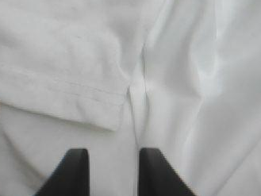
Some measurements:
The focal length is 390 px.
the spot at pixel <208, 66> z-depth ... 0.238 m
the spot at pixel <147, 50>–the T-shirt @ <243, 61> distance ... 0.058 m
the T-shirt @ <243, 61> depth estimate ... 0.242 m
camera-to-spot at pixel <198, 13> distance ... 0.228 m
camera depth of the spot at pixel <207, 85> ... 0.239 m
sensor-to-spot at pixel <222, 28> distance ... 0.240 m
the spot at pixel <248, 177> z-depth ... 0.234 m
